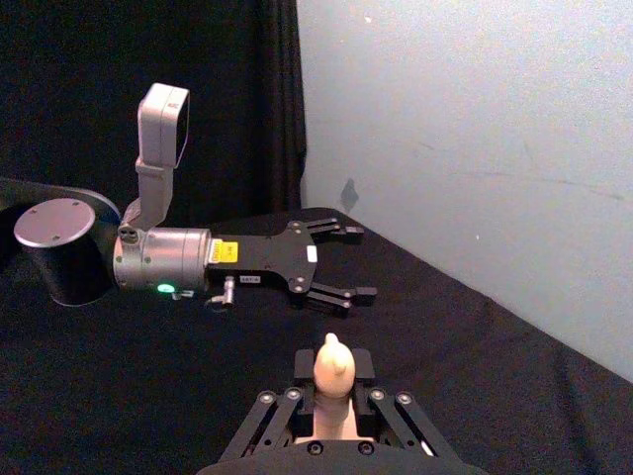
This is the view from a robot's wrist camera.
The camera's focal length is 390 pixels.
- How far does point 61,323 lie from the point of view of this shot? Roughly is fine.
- It's about 48 cm away.
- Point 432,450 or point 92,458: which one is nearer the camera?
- Point 432,450.
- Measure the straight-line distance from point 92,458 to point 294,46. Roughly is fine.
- approx 85 cm
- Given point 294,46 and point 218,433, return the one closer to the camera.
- Point 218,433 is in front.
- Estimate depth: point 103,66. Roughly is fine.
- Roughly 77 cm from the viewpoint.
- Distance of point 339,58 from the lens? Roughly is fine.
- I'd estimate 76 cm.
